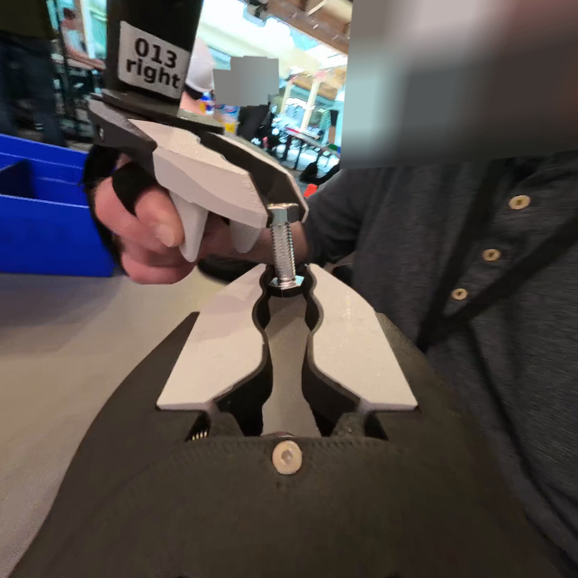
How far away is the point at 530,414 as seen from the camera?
0.19 m

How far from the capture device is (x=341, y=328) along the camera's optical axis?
0.09m

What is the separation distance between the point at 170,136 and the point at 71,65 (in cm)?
516.2

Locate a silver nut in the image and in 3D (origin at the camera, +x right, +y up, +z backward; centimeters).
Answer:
[285, 282], at (-0.2, 0.3, -11.6)

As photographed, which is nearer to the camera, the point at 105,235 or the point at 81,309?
the point at 105,235

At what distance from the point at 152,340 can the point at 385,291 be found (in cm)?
28.1

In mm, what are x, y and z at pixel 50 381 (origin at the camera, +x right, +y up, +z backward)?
(-209, -82, -213)

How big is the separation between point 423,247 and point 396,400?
0.25 metres

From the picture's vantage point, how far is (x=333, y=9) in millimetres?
4998

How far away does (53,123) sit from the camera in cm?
188.9

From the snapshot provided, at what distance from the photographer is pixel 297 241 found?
42.0cm

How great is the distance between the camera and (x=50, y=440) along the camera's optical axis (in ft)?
0.60

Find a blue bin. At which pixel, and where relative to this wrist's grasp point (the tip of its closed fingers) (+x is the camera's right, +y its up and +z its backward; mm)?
(41, 215), offset (-263, 66, -115)

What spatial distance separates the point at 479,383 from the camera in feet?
0.73

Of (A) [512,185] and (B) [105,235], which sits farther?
(A) [512,185]

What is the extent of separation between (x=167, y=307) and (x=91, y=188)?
0.620 feet

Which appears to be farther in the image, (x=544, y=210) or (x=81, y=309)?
(x=81, y=309)

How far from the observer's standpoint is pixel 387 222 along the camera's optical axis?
30.6 cm

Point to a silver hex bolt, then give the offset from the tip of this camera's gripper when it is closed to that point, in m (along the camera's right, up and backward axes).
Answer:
[282, 250], offset (-0.003, 0.007, 0.033)

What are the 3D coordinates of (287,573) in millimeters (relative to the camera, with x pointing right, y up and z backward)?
(0, -43, -36)

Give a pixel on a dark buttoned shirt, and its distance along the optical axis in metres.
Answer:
[469,266], 0.235 metres
